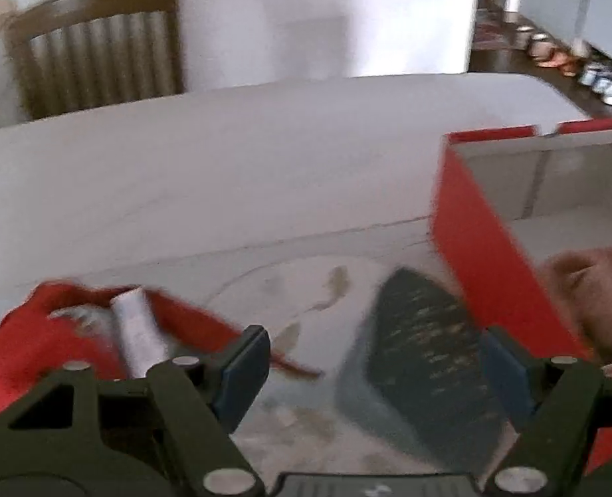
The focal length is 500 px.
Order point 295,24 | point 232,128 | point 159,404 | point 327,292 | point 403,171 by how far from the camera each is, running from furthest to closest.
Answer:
point 295,24 → point 232,128 → point 403,171 → point 327,292 → point 159,404

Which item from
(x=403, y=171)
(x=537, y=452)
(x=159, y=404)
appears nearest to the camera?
(x=537, y=452)

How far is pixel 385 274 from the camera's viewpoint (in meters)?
0.412

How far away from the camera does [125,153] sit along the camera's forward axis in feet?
1.797

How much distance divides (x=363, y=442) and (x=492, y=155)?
247 millimetres

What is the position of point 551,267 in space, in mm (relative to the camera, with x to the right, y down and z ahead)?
(201, 18, 373)

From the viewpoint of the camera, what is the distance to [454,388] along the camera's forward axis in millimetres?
331

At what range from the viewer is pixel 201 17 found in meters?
1.164

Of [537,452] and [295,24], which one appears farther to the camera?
[295,24]

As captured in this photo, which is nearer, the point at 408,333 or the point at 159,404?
the point at 159,404

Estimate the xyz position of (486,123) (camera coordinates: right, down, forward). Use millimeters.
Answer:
(222, -155, 572)

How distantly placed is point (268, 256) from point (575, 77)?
2489mm

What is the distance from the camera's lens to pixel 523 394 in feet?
0.327

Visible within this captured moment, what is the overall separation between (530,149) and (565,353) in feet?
0.692

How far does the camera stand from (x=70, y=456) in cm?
6.4

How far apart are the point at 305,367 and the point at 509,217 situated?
24.2cm

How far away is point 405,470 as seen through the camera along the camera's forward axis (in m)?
0.292

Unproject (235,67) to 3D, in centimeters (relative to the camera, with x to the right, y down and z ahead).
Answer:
(-20.4, -49.1, 128.8)

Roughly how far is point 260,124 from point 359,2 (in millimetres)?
847

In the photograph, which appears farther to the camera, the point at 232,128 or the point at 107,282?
the point at 232,128

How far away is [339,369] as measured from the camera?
0.350 m

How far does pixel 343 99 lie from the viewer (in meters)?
0.618

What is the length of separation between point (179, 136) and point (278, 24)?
31.67 inches
